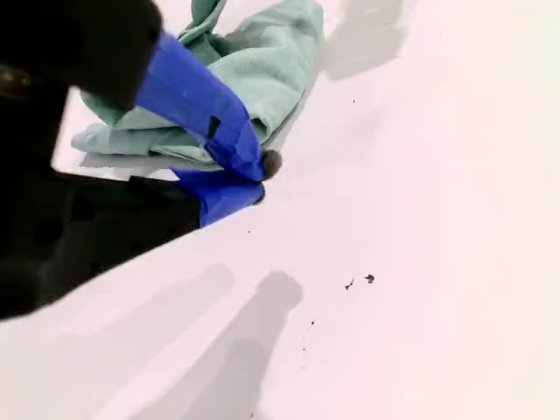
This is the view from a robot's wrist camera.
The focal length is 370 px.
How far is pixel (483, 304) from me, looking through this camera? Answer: 0.115 m
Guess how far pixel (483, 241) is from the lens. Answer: 0.131 m
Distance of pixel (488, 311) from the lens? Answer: 0.113 m
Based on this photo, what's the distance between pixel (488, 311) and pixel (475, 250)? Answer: 0.024 m
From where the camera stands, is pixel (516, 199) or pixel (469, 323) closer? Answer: Pixel (469, 323)
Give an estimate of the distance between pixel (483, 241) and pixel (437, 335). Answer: 0.041 m
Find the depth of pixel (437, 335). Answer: 0.112 m
